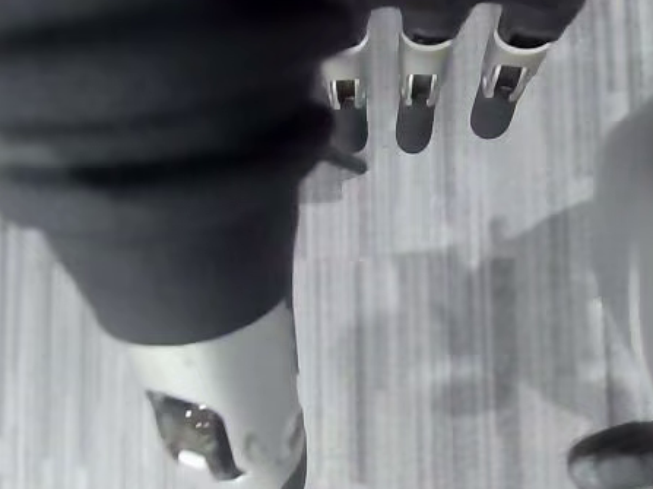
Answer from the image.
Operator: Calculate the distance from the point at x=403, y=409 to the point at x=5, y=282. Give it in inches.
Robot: Around 39.2 in
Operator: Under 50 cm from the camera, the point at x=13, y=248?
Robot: No
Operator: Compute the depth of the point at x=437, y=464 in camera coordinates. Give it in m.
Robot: Around 0.597 m
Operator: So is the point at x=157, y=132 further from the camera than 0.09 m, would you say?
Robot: No
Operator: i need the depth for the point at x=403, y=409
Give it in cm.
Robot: Around 62.5 cm
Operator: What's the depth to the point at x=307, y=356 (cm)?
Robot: Around 70.8 cm
